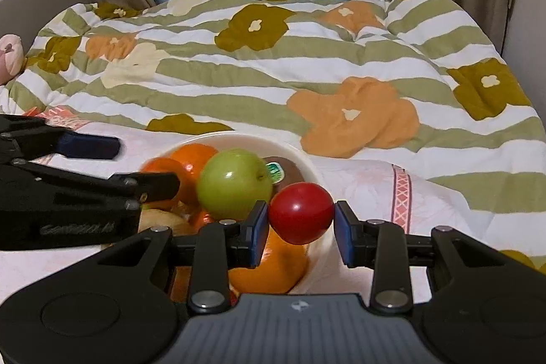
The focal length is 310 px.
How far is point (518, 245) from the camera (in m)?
0.379
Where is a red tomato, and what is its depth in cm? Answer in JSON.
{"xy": [302, 210], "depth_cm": 13.4}
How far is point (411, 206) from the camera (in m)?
0.264
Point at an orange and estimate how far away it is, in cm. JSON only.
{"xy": [194, 155], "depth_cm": 26.2}
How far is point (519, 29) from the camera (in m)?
0.944
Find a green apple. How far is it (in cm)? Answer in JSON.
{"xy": [234, 179], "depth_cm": 20.8}
